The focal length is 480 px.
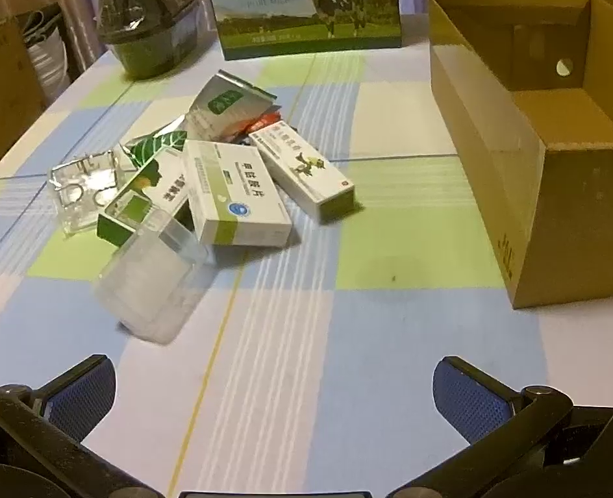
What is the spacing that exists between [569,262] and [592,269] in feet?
0.073

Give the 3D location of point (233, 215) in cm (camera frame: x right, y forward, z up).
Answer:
(-5.6, 36.8, 2.6)

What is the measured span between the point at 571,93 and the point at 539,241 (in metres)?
0.369

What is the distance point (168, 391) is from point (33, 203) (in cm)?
33.8

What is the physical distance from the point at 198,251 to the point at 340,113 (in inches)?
9.93

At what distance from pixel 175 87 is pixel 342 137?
30.6 centimetres

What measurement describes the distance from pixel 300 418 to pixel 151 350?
123 mm

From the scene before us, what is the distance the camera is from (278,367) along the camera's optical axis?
0.312 m

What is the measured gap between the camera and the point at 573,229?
265mm

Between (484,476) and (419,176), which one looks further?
(419,176)

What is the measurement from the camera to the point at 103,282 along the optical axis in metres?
0.337

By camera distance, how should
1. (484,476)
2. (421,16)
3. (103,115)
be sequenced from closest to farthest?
(484,476) < (103,115) < (421,16)

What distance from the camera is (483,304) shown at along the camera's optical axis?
0.327 meters

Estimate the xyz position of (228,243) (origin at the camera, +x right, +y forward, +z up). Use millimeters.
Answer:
(-60, 374, 4)

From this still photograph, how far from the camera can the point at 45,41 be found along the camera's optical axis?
1408mm

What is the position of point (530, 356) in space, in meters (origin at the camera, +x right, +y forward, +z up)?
(0.147, 0.289, -0.070)

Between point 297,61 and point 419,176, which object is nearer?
point 419,176

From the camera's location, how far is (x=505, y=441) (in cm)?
7.1

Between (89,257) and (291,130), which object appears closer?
(89,257)

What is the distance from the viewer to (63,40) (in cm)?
152.2

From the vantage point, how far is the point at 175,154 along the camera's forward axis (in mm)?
453

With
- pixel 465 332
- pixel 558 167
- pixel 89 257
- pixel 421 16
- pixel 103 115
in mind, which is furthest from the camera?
pixel 421 16

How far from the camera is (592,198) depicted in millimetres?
249
